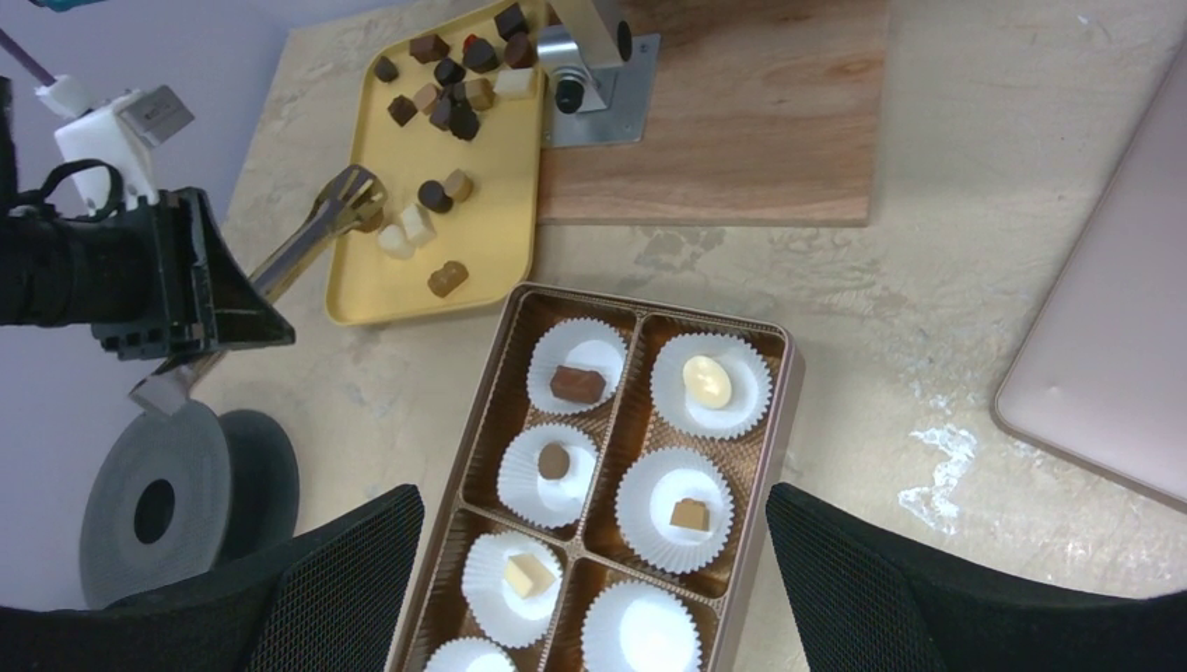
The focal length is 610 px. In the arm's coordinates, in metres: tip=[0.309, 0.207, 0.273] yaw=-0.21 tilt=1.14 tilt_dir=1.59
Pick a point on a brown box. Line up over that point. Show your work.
Brown box: at (624, 426)
Spot straight below the gripper: (784, 535)
Error right in the image ≈ -0.088 m
Error up in the image ≈ 0.069 m
Image right, in the arm's axes = (cos(yaw), sin(yaw)) = (cos(-0.21), sin(-0.21)) = (0.978, -0.208)
Image up, in the arm's axes = (-sin(yaw), cos(yaw)) = (0.208, 0.978)
Move = error right × image right + error up × image up = -0.088 × (0.978, -0.208) + 0.069 × (0.208, 0.978) = (-0.072, 0.086) m
New position = tip + move = (0.309, 0.207) + (-0.072, 0.086) = (0.237, 0.293) m
Distance to move = √((-0.072)² + 0.086²) = 0.112 m
Lined up before moving (within 0.02 m)? 0.112 ≥ 0.02, so no
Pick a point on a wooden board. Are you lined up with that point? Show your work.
Wooden board: at (752, 154)
Spot straight below the gripper: (784, 535)
Error right in the image ≈ 0.009 m, after correcting for the viewing angle (in raw pixels, the point is left of the landing spot)
Error up in the image ≈ 0.259 m
Image right, in the arm's axes = (cos(yaw), sin(yaw)) = (cos(-0.21), sin(-0.21)) = (0.978, -0.208)
Image up, in the arm's axes = (-sin(yaw), cos(yaw)) = (0.208, 0.978)
Move = error right × image right + error up × image up = 0.009 × (0.978, -0.208) + 0.259 × (0.208, 0.978) = (0.063, 0.251) m
New position = tip + move = (0.309, 0.207) + (0.063, 0.251) = (0.372, 0.458) m
Distance to move = √(0.063² + 0.251²) = 0.259 m
Lined up (within 0.02 m)? 0.259 ≥ 0.02, so no
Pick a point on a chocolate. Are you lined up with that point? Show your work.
Chocolate: at (578, 385)
Spot straight below the gripper: (784, 535)
Error right in the image ≈ -0.126 m
Error up in the image ≈ 0.103 m
Image right, in the arm's axes = (cos(yaw), sin(yaw)) = (cos(-0.21), sin(-0.21)) = (0.978, -0.208)
Image up, in the arm's axes = (-sin(yaw), cos(yaw)) = (0.208, 0.978)
Move = error right × image right + error up × image up = -0.126 × (0.978, -0.208) + 0.103 × (0.208, 0.978) = (-0.102, 0.127) m
New position = tip + move = (0.309, 0.207) + (-0.102, 0.127) = (0.207, 0.334) m
Distance to move = √((-0.102)² + 0.127²) = 0.163 m
Lined up (within 0.02 m)? 0.163 ≥ 0.02, so no
